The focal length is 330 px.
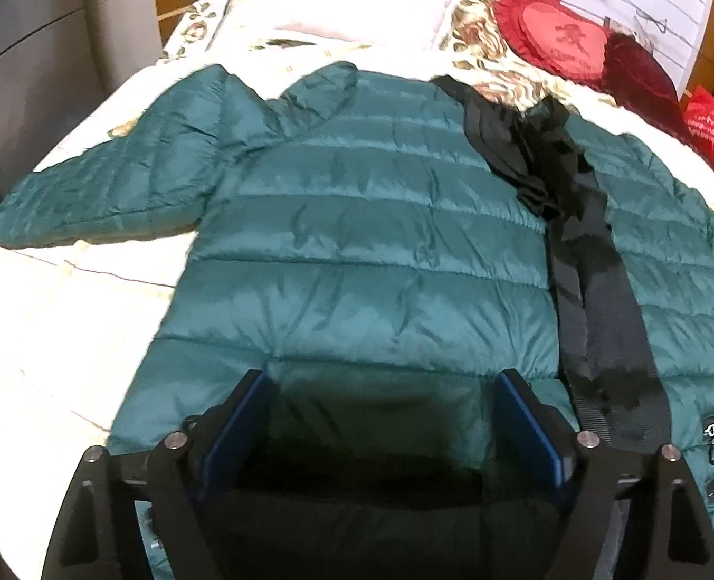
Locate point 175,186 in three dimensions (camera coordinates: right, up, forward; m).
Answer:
(-0.127, 0.070, 0.191)

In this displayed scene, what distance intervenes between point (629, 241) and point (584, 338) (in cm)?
11.2

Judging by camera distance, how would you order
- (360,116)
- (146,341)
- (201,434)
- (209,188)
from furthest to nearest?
(360,116) → (209,188) → (146,341) → (201,434)

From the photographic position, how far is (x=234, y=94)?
210mm

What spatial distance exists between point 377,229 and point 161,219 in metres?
0.15

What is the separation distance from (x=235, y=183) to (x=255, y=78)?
0.30 m

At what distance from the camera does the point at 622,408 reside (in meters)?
0.10

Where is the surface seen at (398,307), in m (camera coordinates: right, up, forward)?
(0.018, -0.008, 0.141)

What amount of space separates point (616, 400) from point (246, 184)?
230 millimetres

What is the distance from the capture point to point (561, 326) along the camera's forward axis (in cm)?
13.0

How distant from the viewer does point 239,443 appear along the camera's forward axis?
0.09 metres

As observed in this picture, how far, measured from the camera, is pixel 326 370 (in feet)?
0.42

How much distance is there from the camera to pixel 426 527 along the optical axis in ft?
0.29

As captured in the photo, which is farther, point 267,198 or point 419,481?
point 267,198

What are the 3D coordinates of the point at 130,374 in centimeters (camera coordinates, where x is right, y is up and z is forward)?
(-12.9, -4.8, 14.5)

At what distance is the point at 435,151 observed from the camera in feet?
0.69

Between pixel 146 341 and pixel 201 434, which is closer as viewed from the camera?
pixel 201 434

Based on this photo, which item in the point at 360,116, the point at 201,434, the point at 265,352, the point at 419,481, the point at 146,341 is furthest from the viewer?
the point at 360,116

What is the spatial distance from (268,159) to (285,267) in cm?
8.7

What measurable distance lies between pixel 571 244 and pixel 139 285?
10.70 inches

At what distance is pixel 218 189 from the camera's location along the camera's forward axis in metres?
0.19

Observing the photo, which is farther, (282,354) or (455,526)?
(282,354)

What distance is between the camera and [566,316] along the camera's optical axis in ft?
0.43
